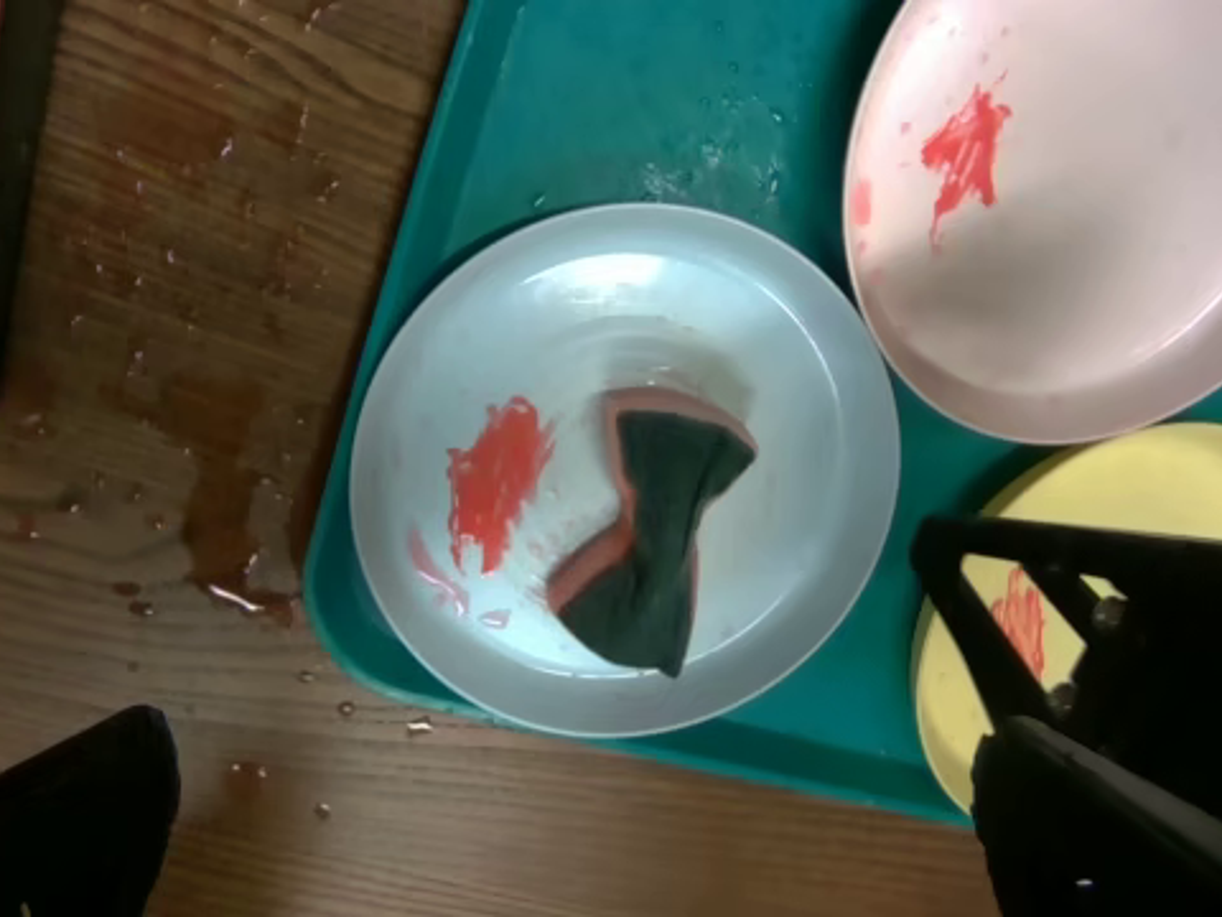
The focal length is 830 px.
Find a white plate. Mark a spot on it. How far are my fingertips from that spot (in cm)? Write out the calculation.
Where the fingertips would meet: pixel (569, 754), depth: about 9.5 cm
White plate: pixel (635, 294), depth: about 27.6 cm
Ahead = object depth - fingertip depth = 27.6 - 9.5 = 18.1 cm
Right of the fingertips: about 2.0 cm
Down from the fingertips: about -8.9 cm
Straight-line distance = sqrt(ahead^2 + right^2 + down^2) = sqrt(18.1^2 + 2.0^2 + (-8.9)^2) = 20.3 cm
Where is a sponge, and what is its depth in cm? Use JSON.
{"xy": [681, 444], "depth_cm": 26.5}
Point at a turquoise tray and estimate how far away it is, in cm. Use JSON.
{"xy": [617, 100], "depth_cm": 26.0}
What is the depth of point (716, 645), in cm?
31.8
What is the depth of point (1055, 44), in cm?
26.3
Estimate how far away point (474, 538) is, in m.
0.293
